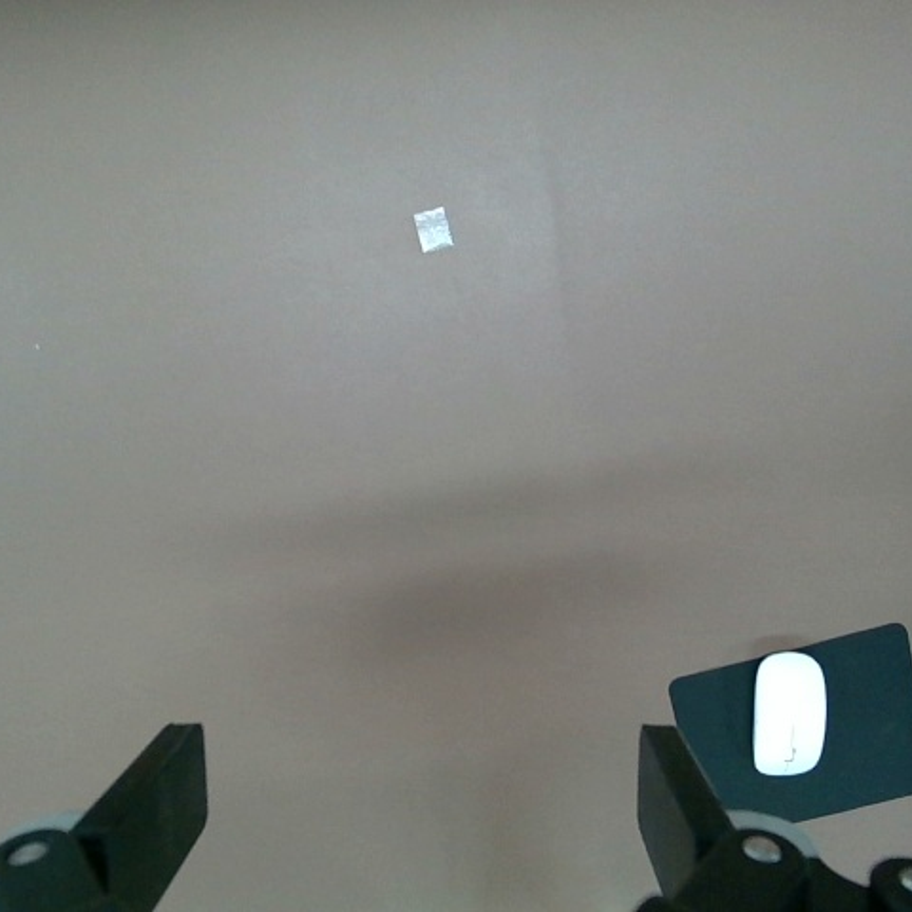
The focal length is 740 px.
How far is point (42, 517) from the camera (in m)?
0.61
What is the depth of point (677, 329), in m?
0.57
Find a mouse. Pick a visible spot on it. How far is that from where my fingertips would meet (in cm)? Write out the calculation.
Where the fingertips would meet: pixel (423, 742), depth ≈ 16.4 cm
Mouse: pixel (787, 713), depth ≈ 61.4 cm
Ahead = object depth - fingertip depth = 61.4 - 16.4 = 45.0 cm
Right of the fingertips ≈ 27.7 cm
Down from the fingertips ≈ 14.7 cm
Straight-line distance = sqrt(ahead^2 + right^2 + down^2) = sqrt(45.0^2 + 27.7^2 + 14.7^2) = 54.8 cm
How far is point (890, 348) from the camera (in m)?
0.58
